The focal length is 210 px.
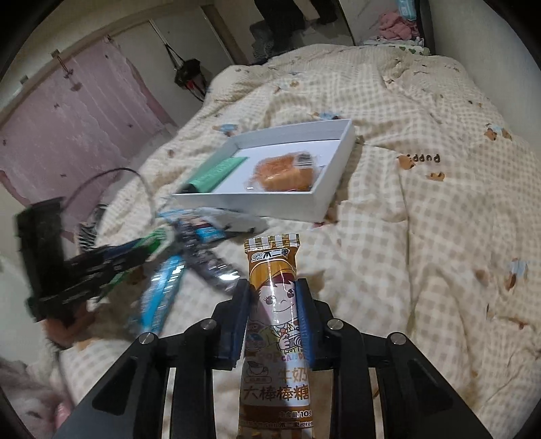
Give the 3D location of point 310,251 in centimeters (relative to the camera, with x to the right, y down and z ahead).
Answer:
(3.3, 1.8, 17.9)

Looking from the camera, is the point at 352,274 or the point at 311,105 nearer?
the point at 352,274

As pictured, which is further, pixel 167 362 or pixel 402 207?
pixel 402 207

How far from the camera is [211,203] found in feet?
0.943

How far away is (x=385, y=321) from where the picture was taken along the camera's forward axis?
0.129 metres

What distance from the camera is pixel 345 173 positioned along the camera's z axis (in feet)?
0.843

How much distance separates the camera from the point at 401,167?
0.215 metres

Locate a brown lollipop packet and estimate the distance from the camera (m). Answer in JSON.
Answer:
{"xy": [274, 267], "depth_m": 0.128}

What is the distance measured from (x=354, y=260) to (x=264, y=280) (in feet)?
0.295

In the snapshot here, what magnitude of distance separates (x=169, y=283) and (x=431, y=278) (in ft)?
0.861

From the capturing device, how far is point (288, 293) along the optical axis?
115 millimetres

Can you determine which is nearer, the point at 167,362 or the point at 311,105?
the point at 167,362

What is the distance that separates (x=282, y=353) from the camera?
0.091 metres

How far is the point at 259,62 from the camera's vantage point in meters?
1.776

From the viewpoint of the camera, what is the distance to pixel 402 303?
0.449ft

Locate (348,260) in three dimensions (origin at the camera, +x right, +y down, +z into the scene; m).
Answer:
(0.066, 0.025, 0.172)

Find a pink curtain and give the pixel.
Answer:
(68,135)

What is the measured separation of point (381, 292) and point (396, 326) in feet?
0.102

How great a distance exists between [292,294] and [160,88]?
7.030 feet
